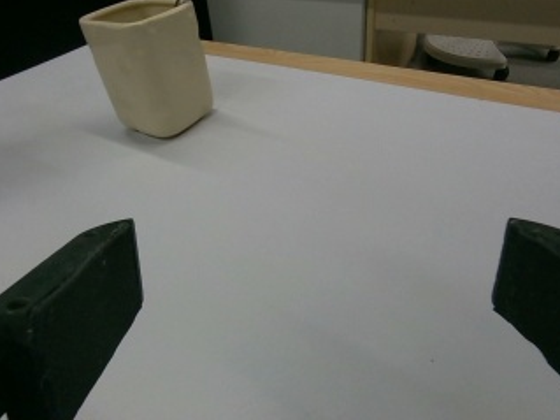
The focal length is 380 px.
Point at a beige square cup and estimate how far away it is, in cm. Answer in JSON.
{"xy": [141, 37], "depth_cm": 30.2}
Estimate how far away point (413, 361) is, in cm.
18.5
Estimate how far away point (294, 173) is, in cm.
31.0
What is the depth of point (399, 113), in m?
0.366
